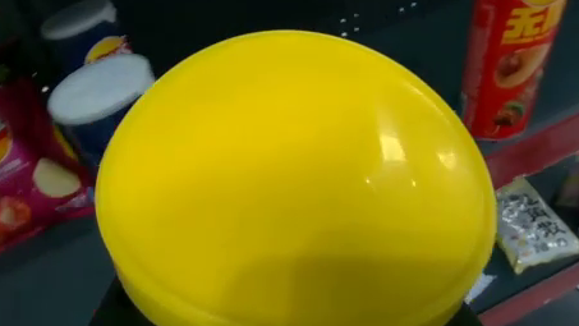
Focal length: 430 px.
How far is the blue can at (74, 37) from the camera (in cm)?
39.9
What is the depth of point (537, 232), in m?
0.770
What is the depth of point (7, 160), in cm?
46.9
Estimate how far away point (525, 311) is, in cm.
74.5
